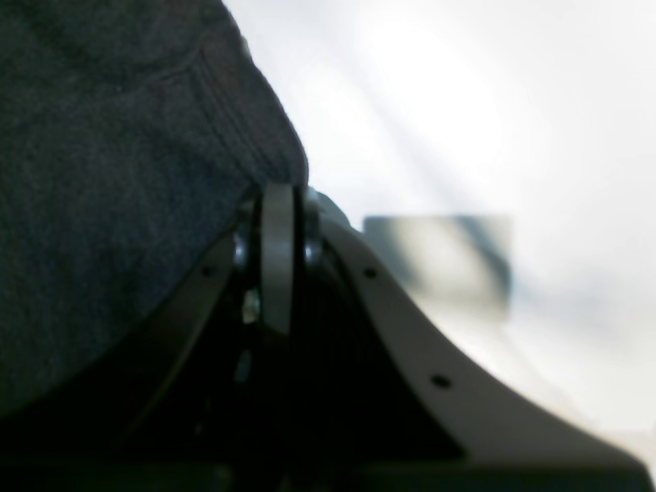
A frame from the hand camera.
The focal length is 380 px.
**the depth at point x=428, y=154?**
10.9 centimeters

**How far is point x=541, y=166 from where the picture was taken?**
10.6 centimeters

**Tell me how far into the scene point x=393, y=158 sits, measured from the camera.**
11.0 centimeters

**If you measured straight from point x=428, y=154 to point x=577, y=332 with a ruler, what would you get?**
6.4 centimeters

**Report the depth value at point x=575, y=378.**
11.3 centimeters

**How much distance separates the camera from point x=607, y=263?**
10.7 centimeters

